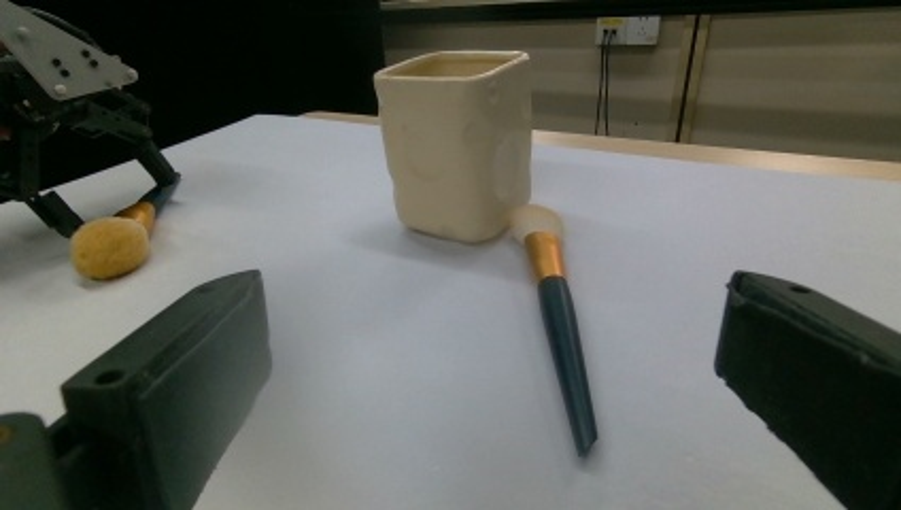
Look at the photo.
How much distance lies between the cup @ (455, 94) and the makeup brush @ (536, 226), point to point in cm? A rough figure will do. Answer: 9 centimetres.
In the real world, how wide is the cup in cm? A rough figure will do. Answer: 10 centimetres.
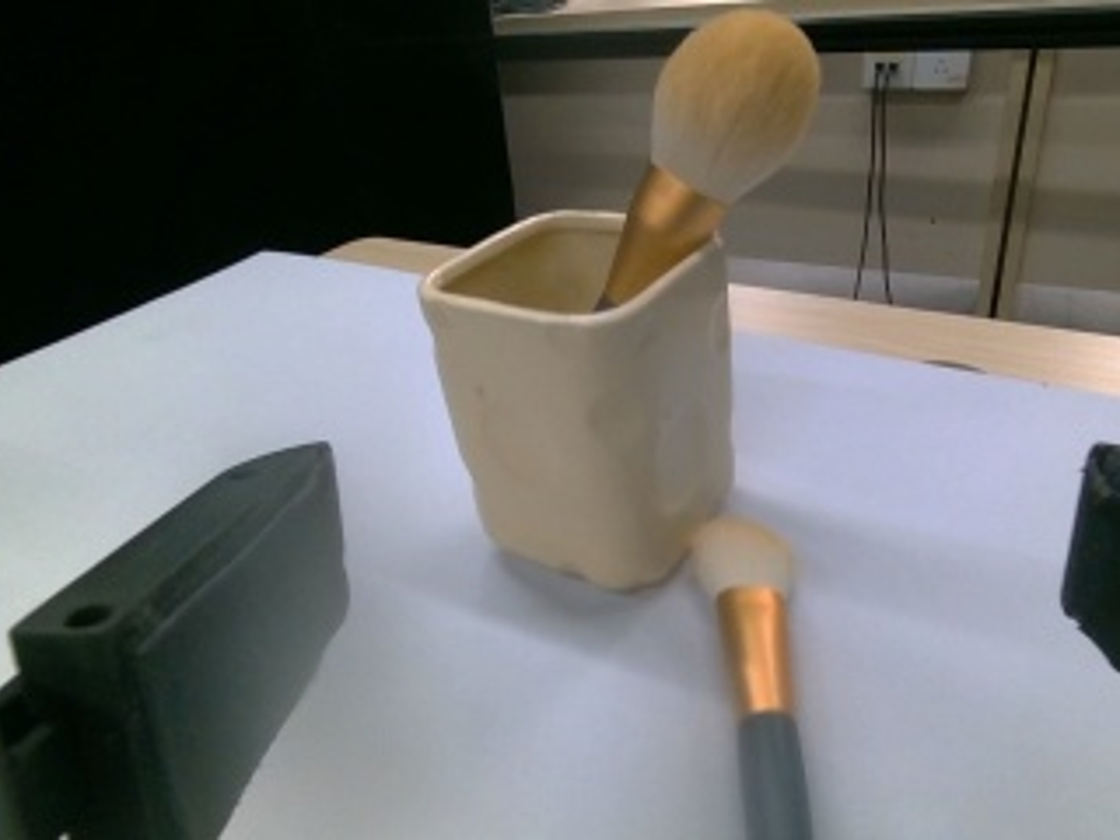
How much distance lies between the makeup brush @ (743, 554) and the cream square cup @ (589, 393), point to point in cm? A rough figure will do. Answer: 8 centimetres.
In the real world, how wide is the cream square cup in cm? A rough figure will do. Answer: 9 centimetres.
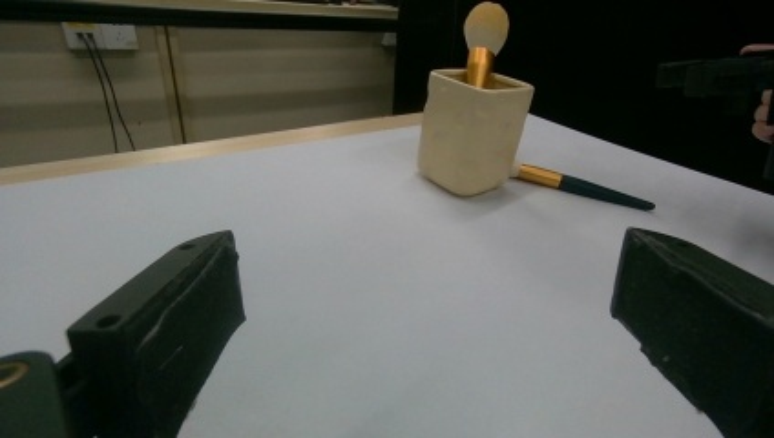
How much distance lies between the gold ferrule @ (479, 55) and the cream square cup @ (473, 117), point to point in cm? A rough figure will do. Answer: 7 centimetres.
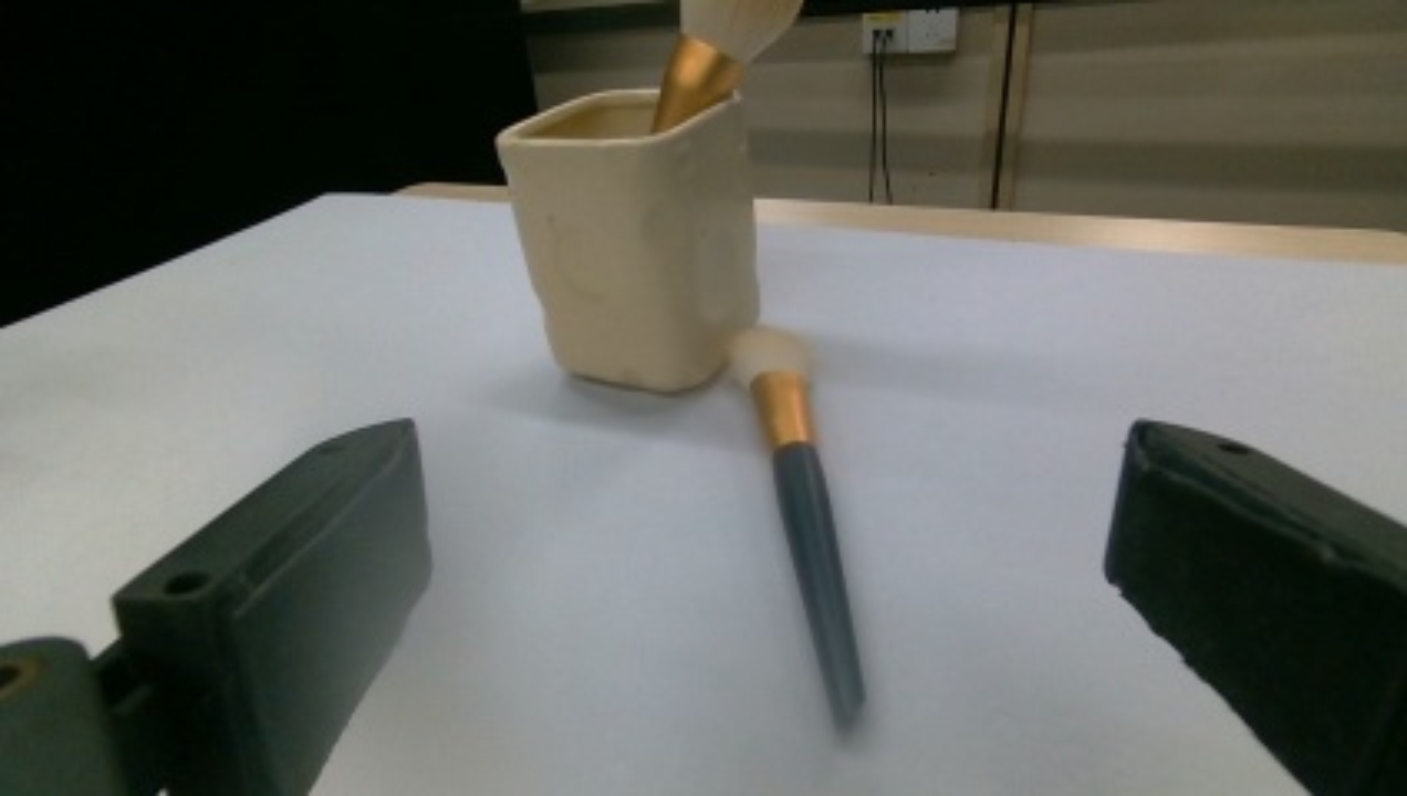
How much distance lies between the cream square cup @ (632, 200) and the makeup brush @ (768, 356), point to point in cm? A rough figure will do. Answer: 8 centimetres.
